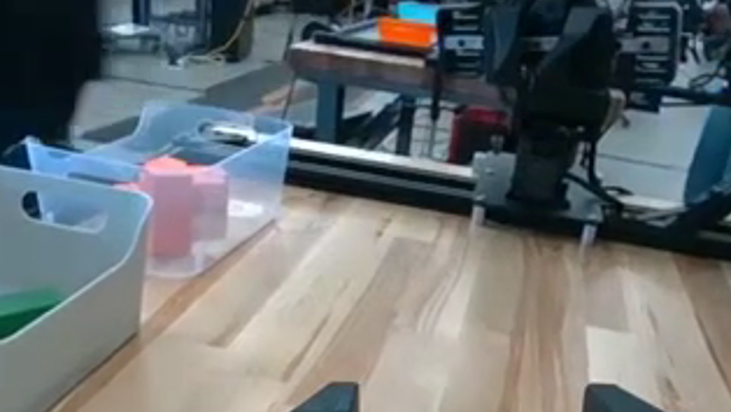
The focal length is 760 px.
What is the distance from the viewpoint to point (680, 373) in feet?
1.586

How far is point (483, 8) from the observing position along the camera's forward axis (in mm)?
639

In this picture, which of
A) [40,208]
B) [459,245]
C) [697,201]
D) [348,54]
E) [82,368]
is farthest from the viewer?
[348,54]

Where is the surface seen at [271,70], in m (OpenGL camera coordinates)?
(-0.572, 0.822, -4.832)

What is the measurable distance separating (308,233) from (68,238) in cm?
22.5

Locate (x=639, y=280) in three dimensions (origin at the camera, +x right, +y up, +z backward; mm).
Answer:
(235, -64, -631)

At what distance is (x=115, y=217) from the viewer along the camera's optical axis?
0.477 m

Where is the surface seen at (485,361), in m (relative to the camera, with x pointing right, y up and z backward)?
(0.077, -0.100, -0.475)

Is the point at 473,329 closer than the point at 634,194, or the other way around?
the point at 473,329

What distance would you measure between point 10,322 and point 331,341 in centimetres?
18.5

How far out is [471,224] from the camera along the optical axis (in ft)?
2.389

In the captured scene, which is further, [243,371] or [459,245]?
[459,245]

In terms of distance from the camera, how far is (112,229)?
18.81 inches

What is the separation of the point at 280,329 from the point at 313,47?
4.156 feet

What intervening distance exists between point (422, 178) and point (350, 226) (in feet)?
0.486

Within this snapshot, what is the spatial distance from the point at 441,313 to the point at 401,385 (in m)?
0.105

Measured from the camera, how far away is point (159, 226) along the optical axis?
0.545 meters

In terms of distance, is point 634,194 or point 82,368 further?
point 634,194

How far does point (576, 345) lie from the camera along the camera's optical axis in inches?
19.97

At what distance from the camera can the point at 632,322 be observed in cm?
55.3

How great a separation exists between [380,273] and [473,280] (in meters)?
0.075

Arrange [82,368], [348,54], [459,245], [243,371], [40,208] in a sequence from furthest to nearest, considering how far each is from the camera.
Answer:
[348,54]
[459,245]
[40,208]
[243,371]
[82,368]

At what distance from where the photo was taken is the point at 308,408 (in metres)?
0.093
